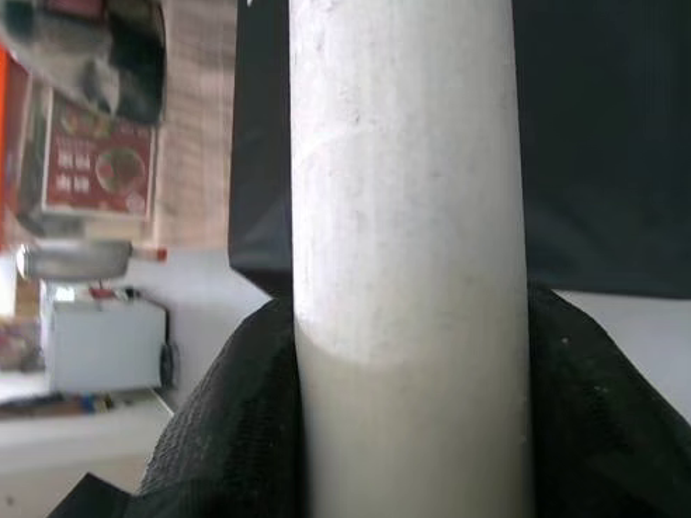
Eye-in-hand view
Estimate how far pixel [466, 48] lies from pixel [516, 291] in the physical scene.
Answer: 3.1 centimeters
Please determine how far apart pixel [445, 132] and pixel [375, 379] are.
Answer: 3.1 centimeters
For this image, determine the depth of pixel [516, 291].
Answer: 7.2 centimeters
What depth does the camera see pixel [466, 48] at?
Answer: 7.1 centimeters
